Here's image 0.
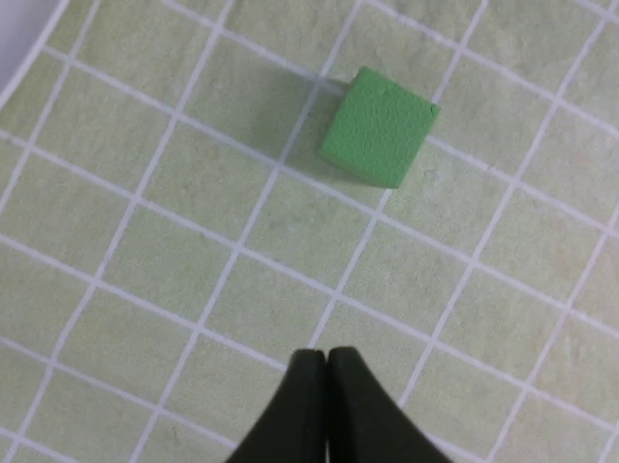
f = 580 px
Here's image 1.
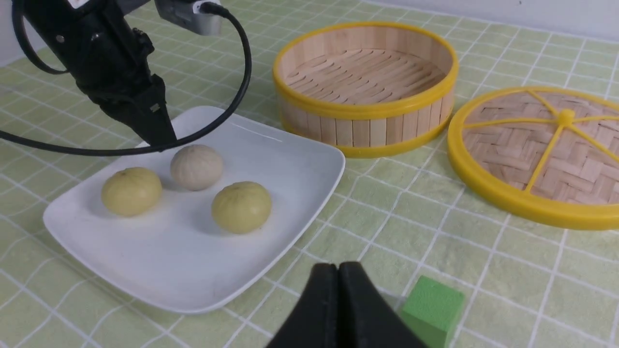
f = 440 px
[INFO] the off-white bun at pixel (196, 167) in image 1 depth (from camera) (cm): 44.0
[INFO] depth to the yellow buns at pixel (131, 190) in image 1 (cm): 41.9
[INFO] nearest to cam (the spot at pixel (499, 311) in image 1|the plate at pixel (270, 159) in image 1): spot at pixel (499, 311) in image 1
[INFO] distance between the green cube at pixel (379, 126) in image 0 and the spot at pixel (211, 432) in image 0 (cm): 15.4
